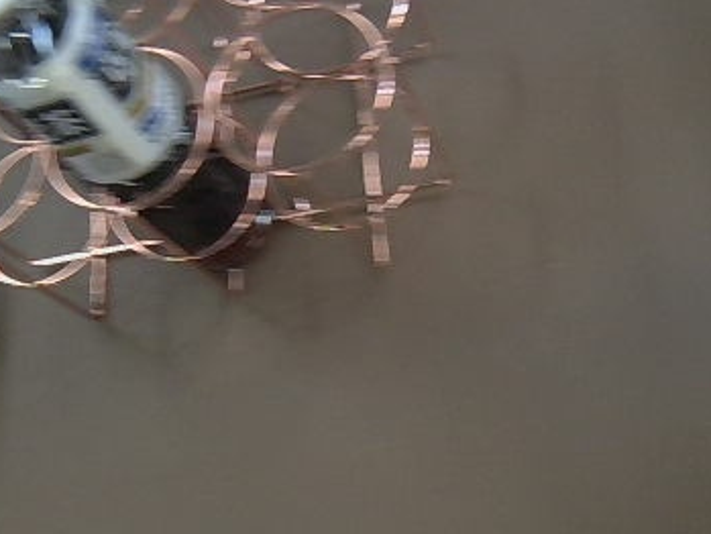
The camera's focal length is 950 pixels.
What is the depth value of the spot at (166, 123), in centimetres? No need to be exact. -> The spot at (166, 123) sits about 45 cm away.
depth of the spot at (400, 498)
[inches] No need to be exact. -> Approximately 19 in.
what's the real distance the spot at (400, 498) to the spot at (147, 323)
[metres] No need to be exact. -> About 0.18 m.
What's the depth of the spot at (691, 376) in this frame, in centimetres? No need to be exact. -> The depth is 45 cm.
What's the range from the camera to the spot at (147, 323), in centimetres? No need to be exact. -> It's roughly 55 cm from the lens.
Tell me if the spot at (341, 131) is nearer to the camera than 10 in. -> no
